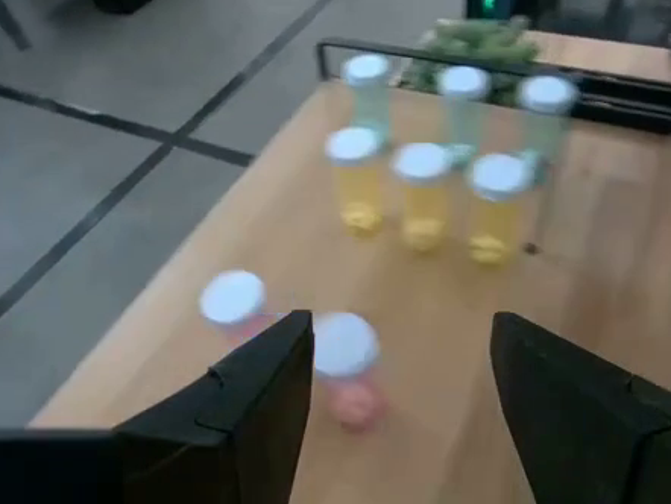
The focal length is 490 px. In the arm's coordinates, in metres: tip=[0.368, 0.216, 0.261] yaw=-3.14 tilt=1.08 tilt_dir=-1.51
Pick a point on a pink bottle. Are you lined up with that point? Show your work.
Pink bottle: at (345, 337)
Where the gripper would land, going straight down: (427, 497)
Gap right in the image ≈ -0.026 m
Gap up in the image ≈ 0.040 m
Image right, in the arm's axes = (cos(yaw), sin(yaw)) = (cos(-3.14), sin(-3.14)) = (-1.000, -0.002)
Image up, in the arm's axes = (-sin(yaw), cos(yaw)) = (0.002, -1.000)
Move = gap right × image right + gap up × image up = -0.026 × (-1.000, -0.002) + 0.040 × (0.002, -1.000) = (0.026, -0.040) m
Goal = tip + move = (0.368, 0.216) + (0.026, -0.040) = (0.394, 0.176) m
Length of the move = √(0.026² + (-0.040)²) = 0.048 m
Lined up (within 0.02 m)? 0.048 ≥ 0.02, so no
